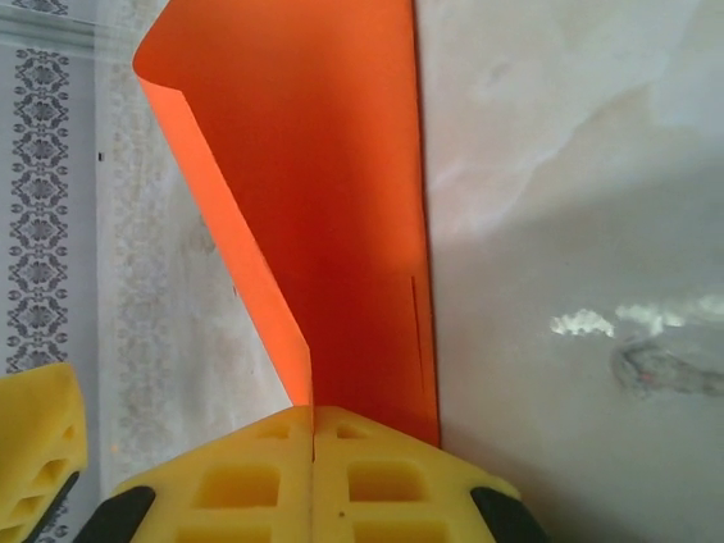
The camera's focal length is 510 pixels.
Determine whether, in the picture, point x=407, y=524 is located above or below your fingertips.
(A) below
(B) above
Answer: (A) below
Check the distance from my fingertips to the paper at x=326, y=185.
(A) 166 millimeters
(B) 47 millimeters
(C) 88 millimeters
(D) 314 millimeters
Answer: (B) 47 millimeters
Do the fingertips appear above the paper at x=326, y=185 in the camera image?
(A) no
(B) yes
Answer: (A) no
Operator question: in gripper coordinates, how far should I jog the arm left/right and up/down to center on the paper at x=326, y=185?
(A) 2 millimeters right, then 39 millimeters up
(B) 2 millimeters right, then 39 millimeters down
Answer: (A) 2 millimeters right, then 39 millimeters up
